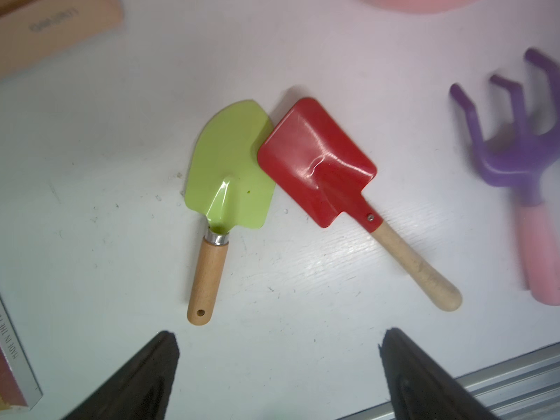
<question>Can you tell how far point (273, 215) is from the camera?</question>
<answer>21.5 centimetres</answer>
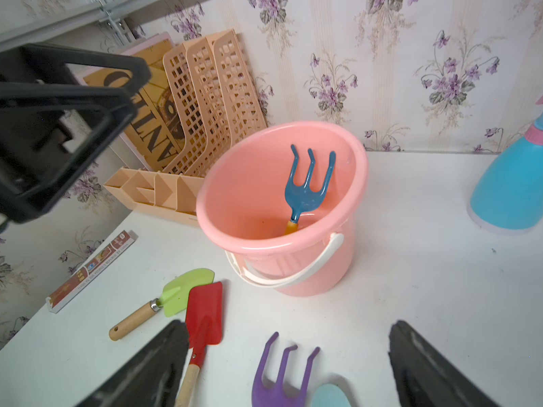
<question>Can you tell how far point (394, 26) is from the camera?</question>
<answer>41.1 centimetres</answer>
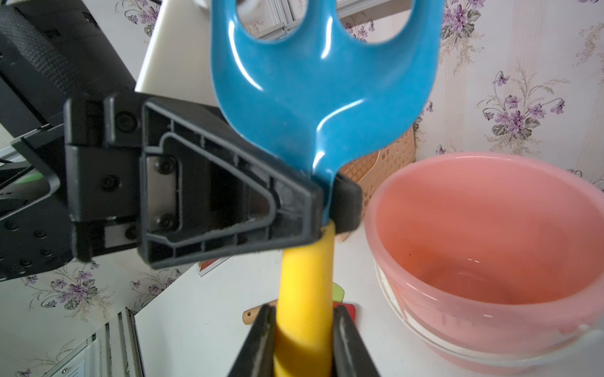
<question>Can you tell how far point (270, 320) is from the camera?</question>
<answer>7.5 centimetres</answer>
